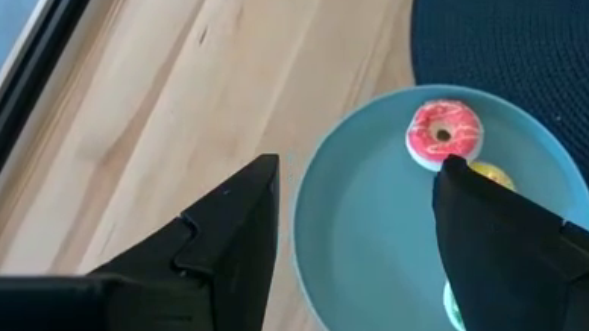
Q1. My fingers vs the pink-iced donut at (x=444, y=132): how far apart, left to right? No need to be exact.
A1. 71 millimetres to the right or so.

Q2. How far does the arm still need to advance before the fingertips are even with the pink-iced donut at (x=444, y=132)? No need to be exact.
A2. Approximately 200 millimetres.

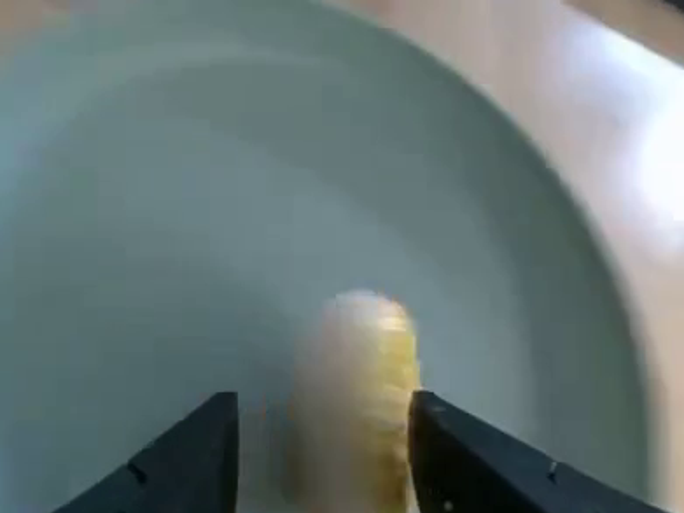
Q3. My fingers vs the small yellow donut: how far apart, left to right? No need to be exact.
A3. 6 millimetres to the right or so.

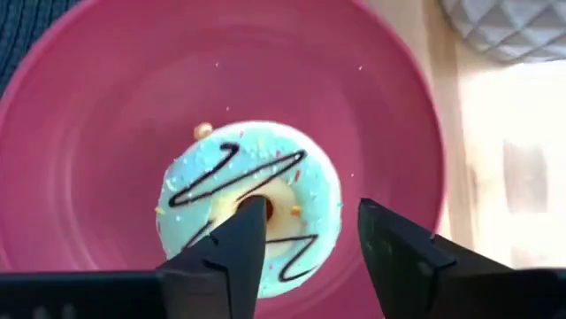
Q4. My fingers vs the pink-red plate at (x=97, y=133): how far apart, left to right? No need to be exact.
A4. 95 millimetres to the left or so.

